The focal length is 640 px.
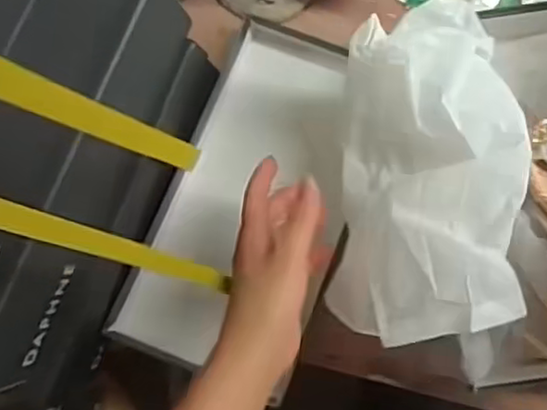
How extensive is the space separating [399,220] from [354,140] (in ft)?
0.318

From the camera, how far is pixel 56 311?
51.6 cm

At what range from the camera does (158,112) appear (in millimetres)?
529

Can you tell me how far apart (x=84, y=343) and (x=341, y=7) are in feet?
1.204

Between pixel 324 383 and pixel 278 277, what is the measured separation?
0.385 metres

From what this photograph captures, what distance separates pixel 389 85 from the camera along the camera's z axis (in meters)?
0.454

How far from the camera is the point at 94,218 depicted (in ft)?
1.685

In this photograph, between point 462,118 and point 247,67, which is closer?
point 462,118

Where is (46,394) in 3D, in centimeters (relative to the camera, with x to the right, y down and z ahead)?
(-16.2, 13.5, 54.1)

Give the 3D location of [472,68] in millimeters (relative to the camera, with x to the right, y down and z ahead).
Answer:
(141, -96, 426)

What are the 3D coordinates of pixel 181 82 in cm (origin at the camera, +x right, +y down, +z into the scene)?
(-7.4, -10.4, 54.3)

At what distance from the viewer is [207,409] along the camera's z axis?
0.404 meters

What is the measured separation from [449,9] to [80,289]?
0.354m

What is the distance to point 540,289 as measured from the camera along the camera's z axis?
1.612 feet

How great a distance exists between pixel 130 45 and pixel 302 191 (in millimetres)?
156

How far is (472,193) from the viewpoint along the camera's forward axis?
428 millimetres

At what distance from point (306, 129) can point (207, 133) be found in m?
0.102

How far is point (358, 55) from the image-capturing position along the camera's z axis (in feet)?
1.526

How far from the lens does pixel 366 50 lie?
45.7cm
